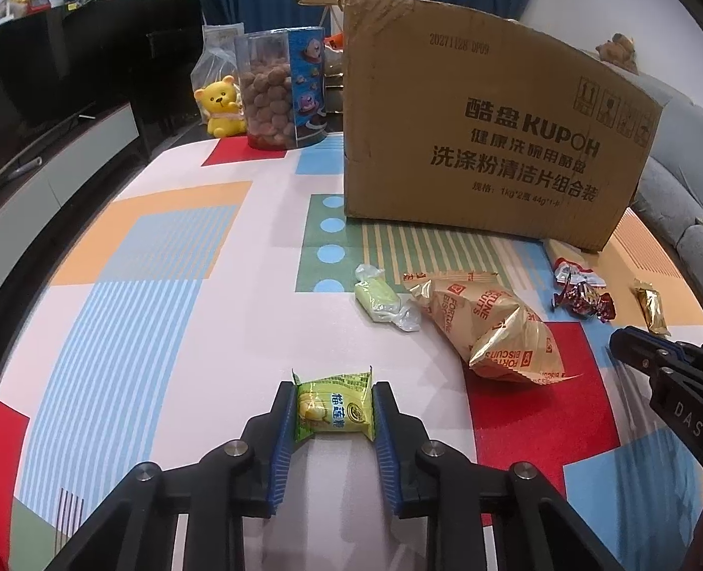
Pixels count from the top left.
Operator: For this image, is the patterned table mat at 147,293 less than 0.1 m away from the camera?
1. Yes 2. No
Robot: 2.
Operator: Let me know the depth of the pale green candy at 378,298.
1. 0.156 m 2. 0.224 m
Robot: 1.
